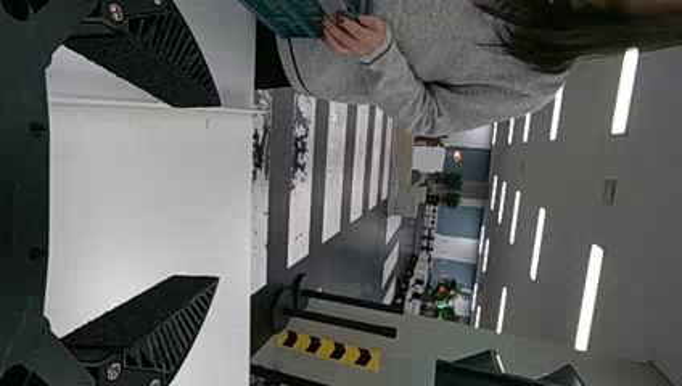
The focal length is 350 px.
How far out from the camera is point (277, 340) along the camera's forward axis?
263.5 cm

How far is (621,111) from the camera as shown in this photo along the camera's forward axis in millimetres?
3410

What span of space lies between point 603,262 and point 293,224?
10.259 feet

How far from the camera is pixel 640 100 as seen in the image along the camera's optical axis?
122.01 inches

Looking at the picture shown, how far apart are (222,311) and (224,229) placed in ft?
0.545

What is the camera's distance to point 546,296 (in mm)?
5199

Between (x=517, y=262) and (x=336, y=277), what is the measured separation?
509.2cm

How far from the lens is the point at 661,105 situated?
2.777 metres

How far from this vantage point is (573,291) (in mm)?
4165

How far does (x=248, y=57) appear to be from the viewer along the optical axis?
682 mm

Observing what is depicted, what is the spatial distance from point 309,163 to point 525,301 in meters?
5.451

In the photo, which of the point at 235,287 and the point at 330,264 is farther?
the point at 330,264

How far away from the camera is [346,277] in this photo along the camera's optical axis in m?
4.454

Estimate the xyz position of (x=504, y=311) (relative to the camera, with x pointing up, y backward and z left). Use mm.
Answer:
(-2802, -8089, -3803)

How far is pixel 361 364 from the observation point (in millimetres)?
2430

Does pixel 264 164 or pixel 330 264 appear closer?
pixel 264 164

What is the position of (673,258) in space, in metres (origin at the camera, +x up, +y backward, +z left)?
(-0.473, -2.447, -2.346)

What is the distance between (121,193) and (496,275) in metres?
10.400

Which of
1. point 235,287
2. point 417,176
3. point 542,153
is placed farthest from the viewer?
point 417,176

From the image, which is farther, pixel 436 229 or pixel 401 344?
pixel 436 229

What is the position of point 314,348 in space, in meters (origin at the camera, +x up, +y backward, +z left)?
(-1.151, -2.547, 0.196)

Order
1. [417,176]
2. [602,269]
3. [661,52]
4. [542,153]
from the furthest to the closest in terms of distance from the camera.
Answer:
[417,176] → [542,153] → [602,269] → [661,52]

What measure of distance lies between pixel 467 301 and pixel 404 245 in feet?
15.455
